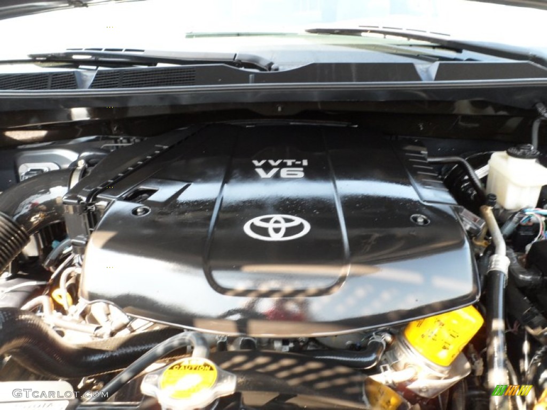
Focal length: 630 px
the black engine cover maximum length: 24.0 inches.
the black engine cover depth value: 37.7 inches.
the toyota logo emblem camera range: 38.2 inches.
